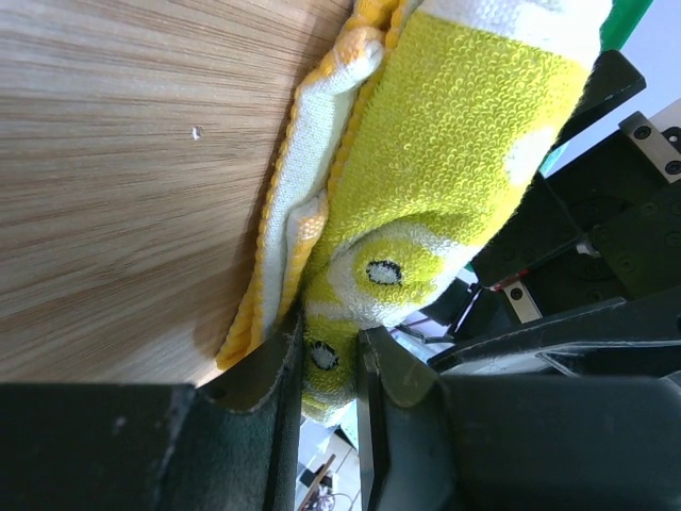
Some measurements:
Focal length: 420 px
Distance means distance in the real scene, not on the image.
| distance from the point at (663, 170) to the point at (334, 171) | 0.148m |
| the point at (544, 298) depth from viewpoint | 0.200m |
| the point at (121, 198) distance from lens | 0.064m |
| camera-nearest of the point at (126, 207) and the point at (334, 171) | The point at (126, 207) |
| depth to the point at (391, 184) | 0.099m |
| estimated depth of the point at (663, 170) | 0.171m |
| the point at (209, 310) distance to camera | 0.111m |
